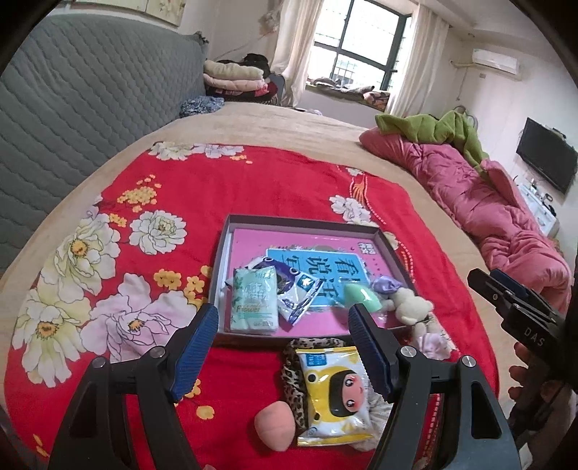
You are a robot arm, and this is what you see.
Query: Is the box seen at (311, 222) more than 30 centimeters from where the picture was taken? True or false?
Result: True
Query: the camera and the spot at (332, 231) more than 20 centimeters apart? True or false?
Result: True
Query: Does the spot at (220, 139) appear closer to the camera than the spot at (341, 257) in this picture? True or false?
Result: False
Query: What's the depth of the spot at (299, 358) in this frame in centimetres? Digits only.
Result: 21.5
Query: Between the spot at (313, 156) and the spot at (204, 268), which is nearer the lens?
Result: spot at (204, 268)
Query: Give me the direct distance from the spot at (332, 231) to the box seen at (311, 222). Answer in centimetres. Digits only.
Result: 4.8
Query: At what distance from the camera does the spot at (333, 330) appear in centimetres? Digits only.
Result: 27.3
Query: Judging from the image, how far is the spot at (333, 330) from the spot at (341, 257) in centimetres? Digits only.
Result: 14.9
